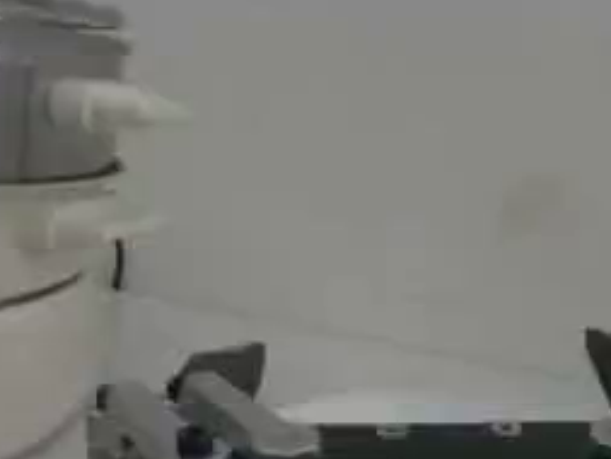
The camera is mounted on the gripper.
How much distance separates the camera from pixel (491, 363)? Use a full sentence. The estimated depth of pixel (491, 363) from the camera is 663 millimeters.
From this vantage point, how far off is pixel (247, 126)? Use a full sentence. The distance from the camera to pixel (247, 126) is 690 millimeters.
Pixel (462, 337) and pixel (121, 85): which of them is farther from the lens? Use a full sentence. Between pixel (462, 337) and pixel (121, 85), the greater distance from the camera belongs to pixel (462, 337).
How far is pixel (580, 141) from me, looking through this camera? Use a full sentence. From the lens, pixel (580, 141) is about 612 millimeters away.
